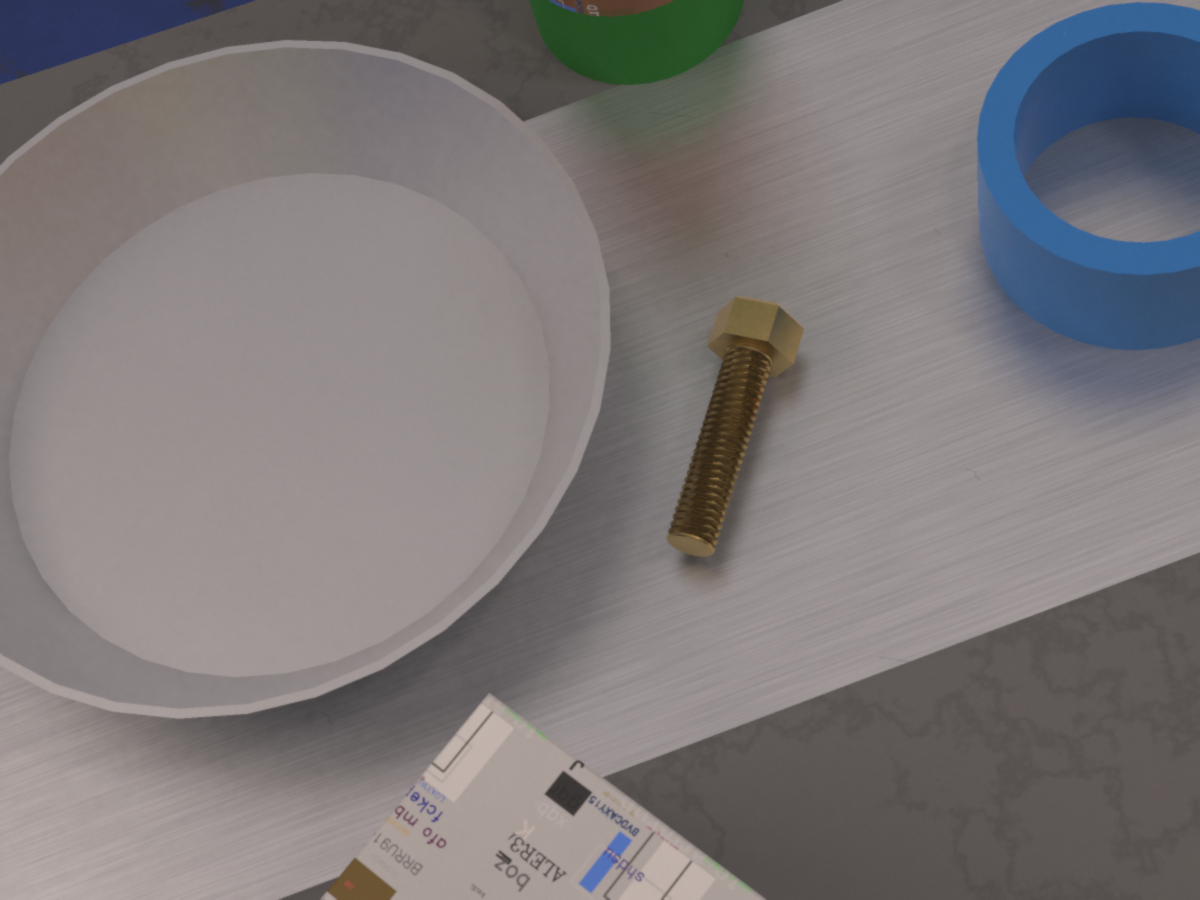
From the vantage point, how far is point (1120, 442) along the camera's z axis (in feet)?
2.19

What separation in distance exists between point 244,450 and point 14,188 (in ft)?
0.40

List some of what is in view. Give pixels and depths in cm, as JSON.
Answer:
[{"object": "bolt", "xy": [730, 414], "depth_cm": 67.3}]

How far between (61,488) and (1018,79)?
338 millimetres

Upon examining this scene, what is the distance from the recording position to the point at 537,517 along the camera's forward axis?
64.3cm

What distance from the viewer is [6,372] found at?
0.74 metres

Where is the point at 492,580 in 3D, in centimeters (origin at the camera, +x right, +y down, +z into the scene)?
(-3.2, 3.8, 63.4)

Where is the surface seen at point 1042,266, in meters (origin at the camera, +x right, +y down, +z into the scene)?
(0.135, -0.056, 0.657)

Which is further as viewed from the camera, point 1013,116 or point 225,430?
point 225,430

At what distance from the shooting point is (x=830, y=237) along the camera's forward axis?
716 mm

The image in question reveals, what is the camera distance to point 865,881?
0.62 m

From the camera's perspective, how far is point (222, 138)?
0.75 meters

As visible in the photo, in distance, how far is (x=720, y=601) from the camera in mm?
668

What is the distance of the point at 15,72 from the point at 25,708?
111.3cm

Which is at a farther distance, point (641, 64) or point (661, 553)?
point (641, 64)

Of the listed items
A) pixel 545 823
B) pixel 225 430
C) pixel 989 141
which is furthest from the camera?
pixel 225 430

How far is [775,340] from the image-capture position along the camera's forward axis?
26.69 inches

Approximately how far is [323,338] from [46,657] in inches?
5.63
